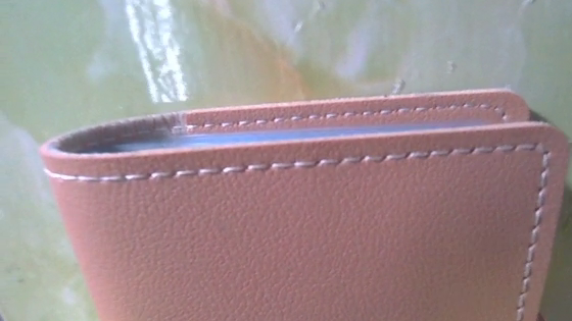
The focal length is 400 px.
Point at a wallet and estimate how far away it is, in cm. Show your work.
Position in the image: (314, 273)
Edges: (82, 271), (546, 271)
Span in pixels = 546 − 82 = 464 px
Real span ≈ 6.9 cm
Distance from the camera = focal length × real span ÷ span in pixels = 400 × 6.9 ÷ 464 = 5.9 cm
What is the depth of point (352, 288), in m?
0.06
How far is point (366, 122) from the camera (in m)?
0.07
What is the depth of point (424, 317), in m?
0.06
